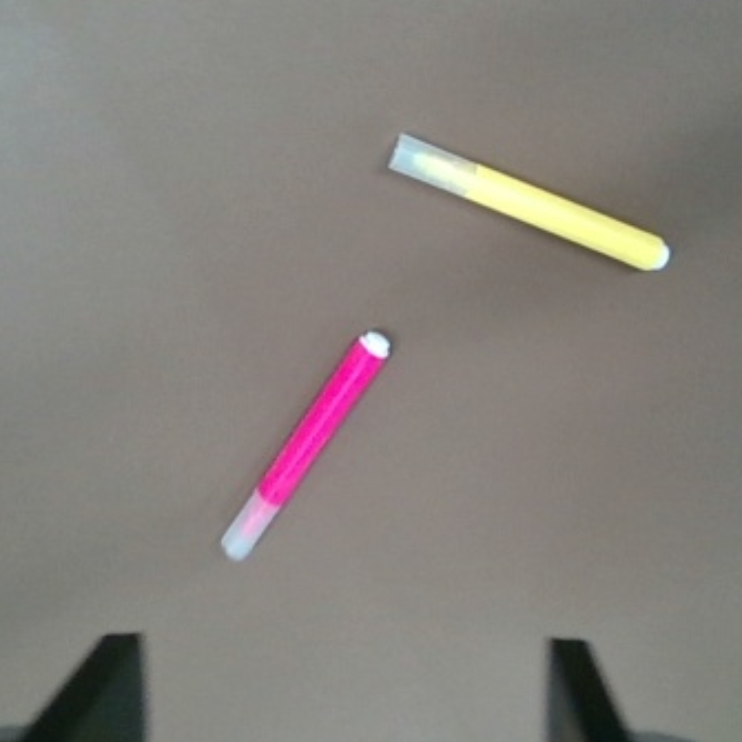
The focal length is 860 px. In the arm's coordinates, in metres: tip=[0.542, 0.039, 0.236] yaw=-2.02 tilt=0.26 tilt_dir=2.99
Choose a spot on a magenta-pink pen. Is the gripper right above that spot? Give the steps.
Magenta-pink pen: at (371, 346)
Spot straight below the gripper: (338, 303)
Offset right in the image ≈ 0.014 m
Offset up in the image ≈ -0.020 m
Image right, in the arm's axes = (cos(yaw), sin(yaw)) = (cos(-2.02), sin(-2.02)) = (-0.434, -0.901)
Image up, in the arm's axes = (-sin(yaw), cos(yaw)) = (0.901, -0.434)
Move = offset right · image right + offset up · image up = 0.014 · (-0.434, -0.901) + (-0.020) · (0.901, -0.434) = (-0.024, -0.004) m
New position = tip + move = (0.542, 0.039) + (-0.024, -0.004) = (0.518, 0.035) m
Length of the move = √((-0.024)² + (-0.004)²) = 0.024 m
Lined up (within 0.02 m)? 0.024 ≥ 0.02, so no
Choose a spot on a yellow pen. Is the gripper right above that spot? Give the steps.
Yellow pen: at (415, 158)
Spot straight below the gripper: (338, 303)
Offset right in the image ≈ 0.035 m
Offset up in the image ≈ 0.067 m
Image right, in the arm's axes = (cos(yaw), sin(yaw)) = (cos(-2.02), sin(-2.02)) = (-0.434, -0.901)
Image up, in the arm's axes = (-sin(yaw), cos(yaw)) = (0.901, -0.434)
Move = offset right · image right + offset up · image up = 0.035 · (-0.434, -0.901) + 0.067 · (0.901, -0.434) = (0.045, -0.061) m
New position = tip + move = (0.542, 0.039) + (0.045, -0.061) = (0.587, -0.022) m
Length of the move = √(0.045² + (-0.061)²) = 0.076 m
Lined up (within 0.02 m)? 0.076 ≥ 0.02, so no
